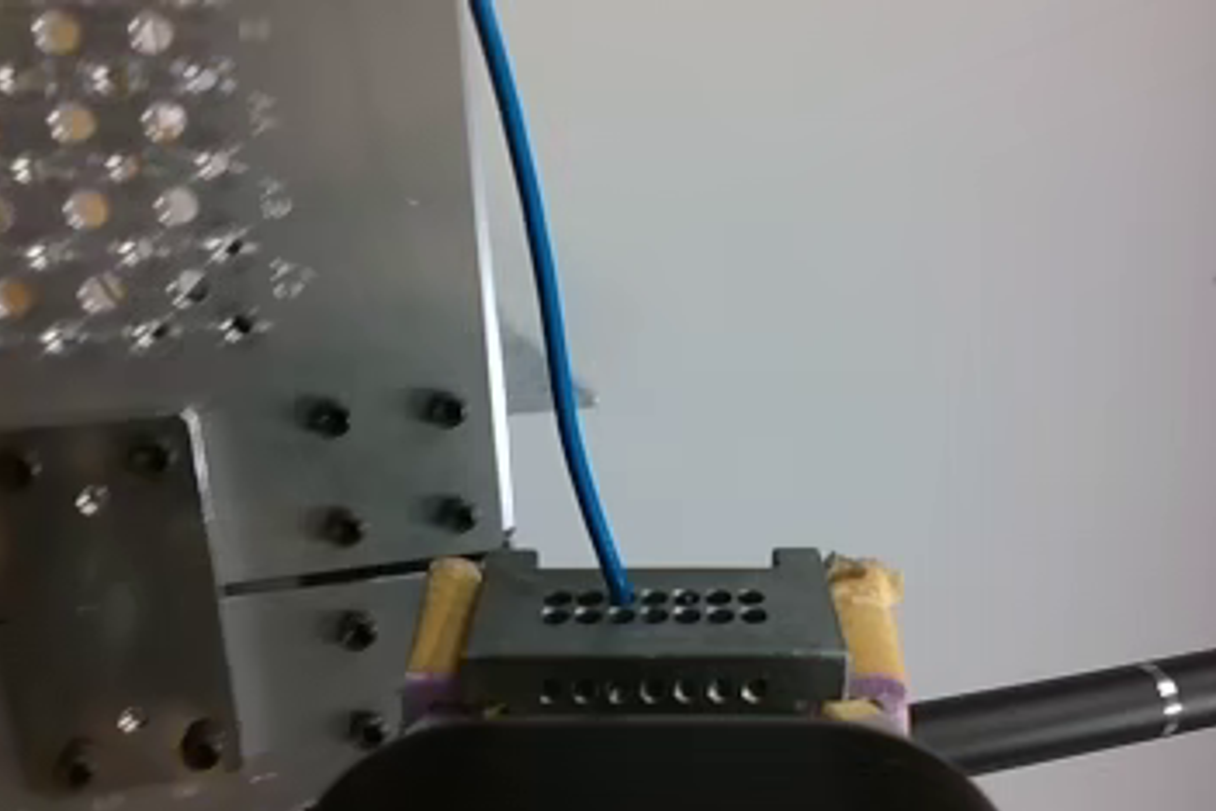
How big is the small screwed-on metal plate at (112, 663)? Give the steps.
Physical span ≈ 9.5 cm
Edges: (82, 426), (131, 783)
Span in the image = √((131 − 82)² + (783 − 426)²) = 360 px
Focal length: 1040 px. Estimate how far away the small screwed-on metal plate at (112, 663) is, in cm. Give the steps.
Distance from the camera = focal length × physical span / span in the image = 1040 × 9.5 / 360 = 27.4 cm
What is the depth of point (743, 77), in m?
0.322
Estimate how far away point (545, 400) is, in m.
0.307
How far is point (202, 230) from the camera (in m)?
0.256
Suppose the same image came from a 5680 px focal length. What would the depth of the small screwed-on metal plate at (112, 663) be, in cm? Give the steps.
Distance from the camera = focal length × physical span / span in the image = 5680 × 9.5 / 360 = 149.9 cm
